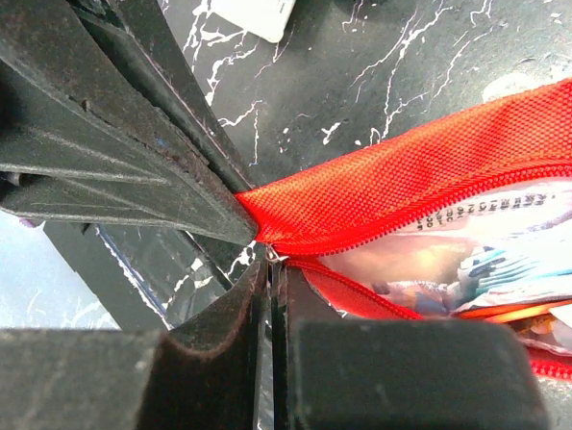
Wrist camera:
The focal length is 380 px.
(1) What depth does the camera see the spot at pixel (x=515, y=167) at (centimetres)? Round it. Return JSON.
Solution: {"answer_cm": 10}
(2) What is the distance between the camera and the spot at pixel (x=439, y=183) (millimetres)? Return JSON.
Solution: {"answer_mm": 108}
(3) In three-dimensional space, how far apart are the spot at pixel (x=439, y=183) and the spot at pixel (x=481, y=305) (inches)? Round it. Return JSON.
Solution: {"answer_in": 2}
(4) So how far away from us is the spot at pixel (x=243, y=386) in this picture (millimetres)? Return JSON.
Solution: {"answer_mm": 84}
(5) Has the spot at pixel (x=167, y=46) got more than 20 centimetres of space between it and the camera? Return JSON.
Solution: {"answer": false}
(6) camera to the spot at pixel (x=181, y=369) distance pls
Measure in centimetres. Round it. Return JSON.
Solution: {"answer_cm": 4}
